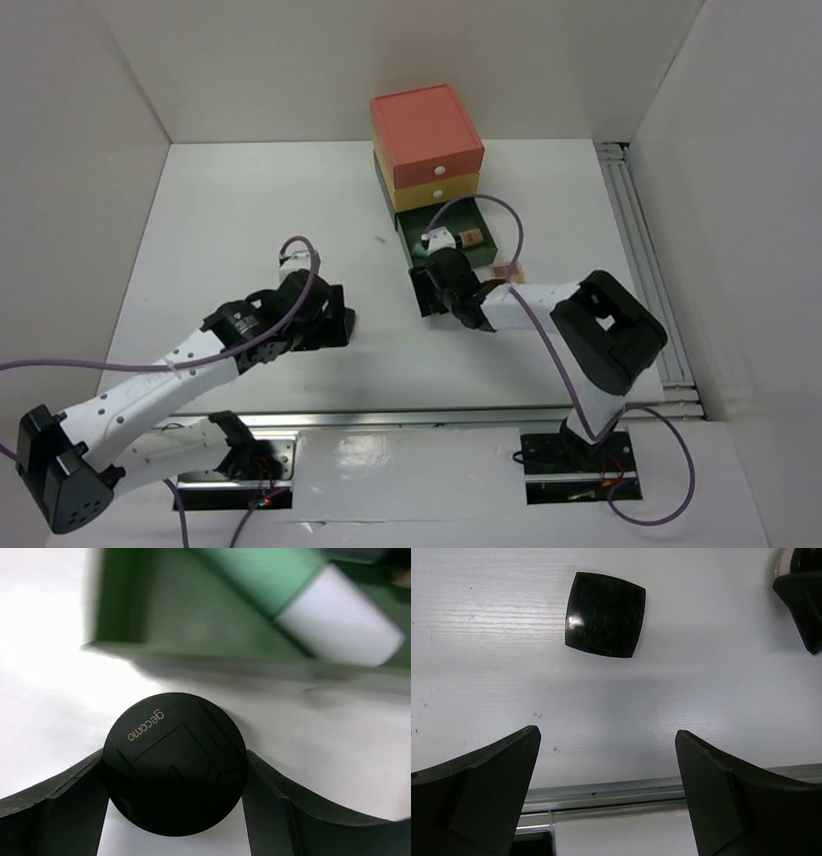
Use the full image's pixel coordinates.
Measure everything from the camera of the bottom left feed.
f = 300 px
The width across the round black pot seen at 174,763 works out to 5.8 centimeters.
